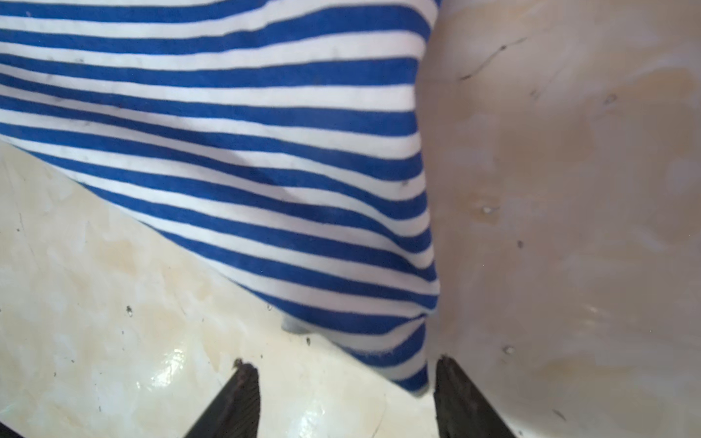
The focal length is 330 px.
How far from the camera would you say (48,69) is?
11.7 centimetres

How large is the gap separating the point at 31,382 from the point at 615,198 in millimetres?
291

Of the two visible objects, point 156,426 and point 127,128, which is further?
point 156,426

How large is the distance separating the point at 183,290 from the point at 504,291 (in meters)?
0.119

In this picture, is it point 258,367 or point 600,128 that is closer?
point 600,128

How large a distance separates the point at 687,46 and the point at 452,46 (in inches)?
1.89

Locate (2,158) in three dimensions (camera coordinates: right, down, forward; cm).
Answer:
(-16.6, -2.7, 15.4)

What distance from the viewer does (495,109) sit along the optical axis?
0.272 ft

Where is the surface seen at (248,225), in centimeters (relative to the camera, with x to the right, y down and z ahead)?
(-3.3, 0.2, 10.5)

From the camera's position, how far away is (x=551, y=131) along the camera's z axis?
0.264ft

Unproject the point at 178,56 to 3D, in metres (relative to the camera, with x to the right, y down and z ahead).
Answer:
(-0.052, -0.046, 0.096)

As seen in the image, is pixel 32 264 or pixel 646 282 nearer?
pixel 646 282

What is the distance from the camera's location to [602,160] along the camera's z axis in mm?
79

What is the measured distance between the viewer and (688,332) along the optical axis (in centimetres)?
8.3

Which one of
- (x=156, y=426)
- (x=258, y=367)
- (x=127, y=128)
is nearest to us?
(x=127, y=128)

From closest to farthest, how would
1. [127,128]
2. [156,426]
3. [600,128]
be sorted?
[600,128] < [127,128] < [156,426]

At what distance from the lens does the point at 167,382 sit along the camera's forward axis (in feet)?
0.507

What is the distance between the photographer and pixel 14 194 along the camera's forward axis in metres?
0.158

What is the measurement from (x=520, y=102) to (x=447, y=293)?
53 millimetres

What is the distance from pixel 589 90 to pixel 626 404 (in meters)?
0.078

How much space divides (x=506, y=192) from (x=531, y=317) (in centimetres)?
3.4

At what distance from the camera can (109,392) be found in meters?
0.172

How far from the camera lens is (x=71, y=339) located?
0.172 meters
